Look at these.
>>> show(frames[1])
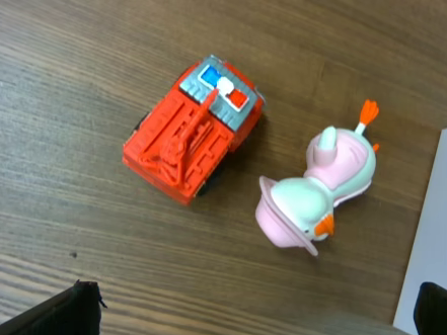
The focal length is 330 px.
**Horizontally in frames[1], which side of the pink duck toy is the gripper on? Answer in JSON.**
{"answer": "left"}

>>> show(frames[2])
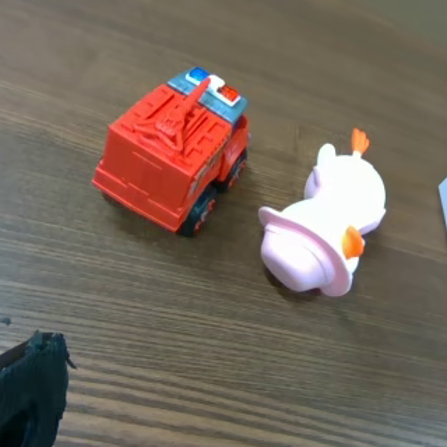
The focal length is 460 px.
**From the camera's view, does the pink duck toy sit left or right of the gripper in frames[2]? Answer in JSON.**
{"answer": "right"}

